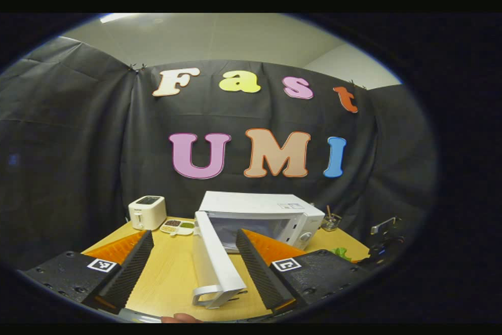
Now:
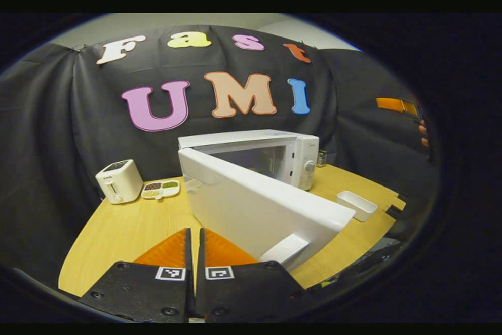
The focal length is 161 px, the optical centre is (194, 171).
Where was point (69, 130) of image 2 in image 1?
[116, 155]
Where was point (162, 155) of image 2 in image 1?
[190, 199]
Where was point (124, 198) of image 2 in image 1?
[145, 227]
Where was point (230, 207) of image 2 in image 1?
[206, 271]
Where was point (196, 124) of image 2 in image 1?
[227, 179]
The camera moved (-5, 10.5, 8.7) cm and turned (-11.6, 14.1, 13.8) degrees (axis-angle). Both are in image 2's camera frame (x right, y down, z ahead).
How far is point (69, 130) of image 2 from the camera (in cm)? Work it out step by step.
In image 1: (116, 155)
Lens distortion: too large to triangulate
Depth by eye ~ 58.3 cm
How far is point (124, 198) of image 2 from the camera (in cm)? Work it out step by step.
In image 1: (145, 227)
Lens distortion: too large to triangulate
Depth by eye ~ 57.6 cm
